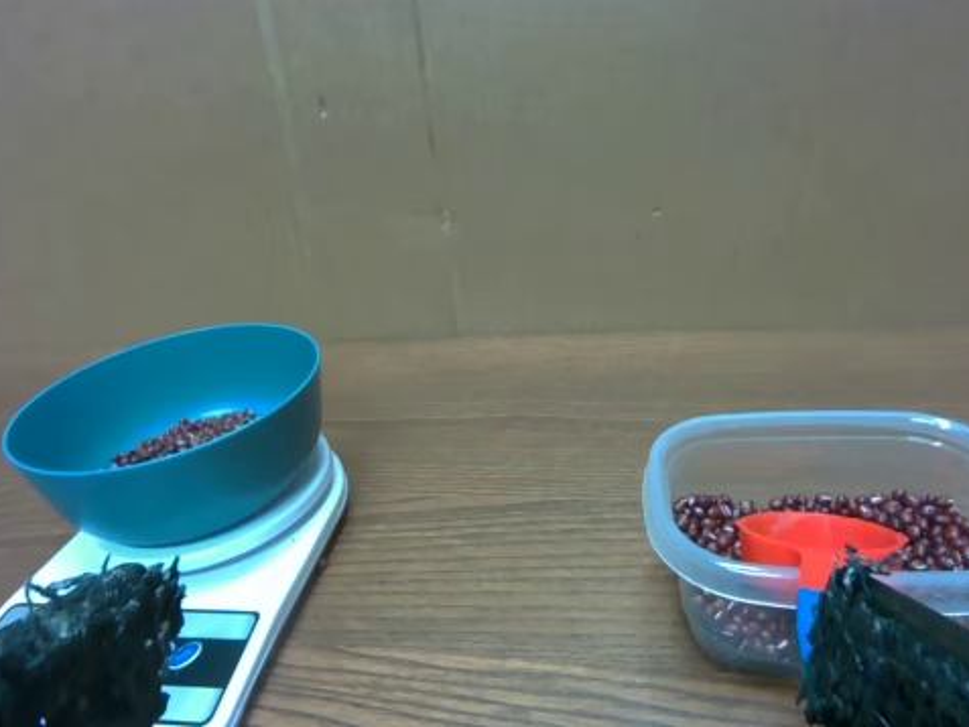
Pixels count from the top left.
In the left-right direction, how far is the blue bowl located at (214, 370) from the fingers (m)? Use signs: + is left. 0.197
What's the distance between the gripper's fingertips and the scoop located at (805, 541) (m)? 0.225
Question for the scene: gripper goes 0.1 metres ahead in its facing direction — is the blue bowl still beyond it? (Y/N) Y
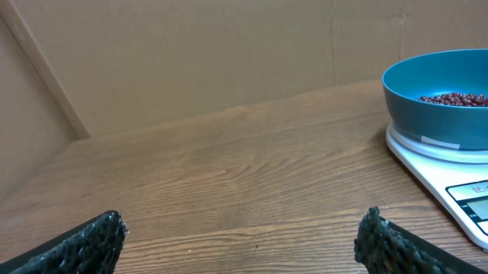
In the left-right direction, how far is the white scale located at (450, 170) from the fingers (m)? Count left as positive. -0.224
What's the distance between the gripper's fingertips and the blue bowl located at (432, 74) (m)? 0.396
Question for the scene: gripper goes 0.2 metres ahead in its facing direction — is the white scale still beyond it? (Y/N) N
